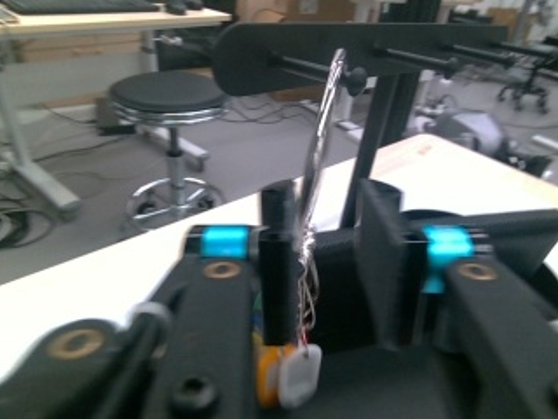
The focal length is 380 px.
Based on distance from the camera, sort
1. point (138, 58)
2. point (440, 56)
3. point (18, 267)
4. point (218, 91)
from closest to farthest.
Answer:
point (440, 56) → point (218, 91) → point (18, 267) → point (138, 58)

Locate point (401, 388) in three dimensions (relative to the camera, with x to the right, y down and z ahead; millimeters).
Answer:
(78, 113, 236)

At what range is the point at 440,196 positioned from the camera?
0.44 metres

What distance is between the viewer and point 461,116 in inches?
71.88

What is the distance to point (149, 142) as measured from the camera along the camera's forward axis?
1910mm

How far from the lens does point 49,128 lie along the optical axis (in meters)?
1.95

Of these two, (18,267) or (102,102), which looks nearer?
(18,267)

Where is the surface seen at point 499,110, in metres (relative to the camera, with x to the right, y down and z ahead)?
(1.669, -0.745, 2.775)

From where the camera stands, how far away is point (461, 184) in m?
0.47

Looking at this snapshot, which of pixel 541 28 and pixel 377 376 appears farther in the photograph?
pixel 541 28

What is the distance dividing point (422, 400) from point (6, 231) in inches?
56.68

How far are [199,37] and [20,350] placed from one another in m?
2.48

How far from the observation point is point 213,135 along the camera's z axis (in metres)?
2.03

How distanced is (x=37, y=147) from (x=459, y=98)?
9.342 feet

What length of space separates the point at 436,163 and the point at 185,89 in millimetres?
752

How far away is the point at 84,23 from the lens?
3.579 ft

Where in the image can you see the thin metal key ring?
(321, 130)

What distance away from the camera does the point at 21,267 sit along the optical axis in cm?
115.8
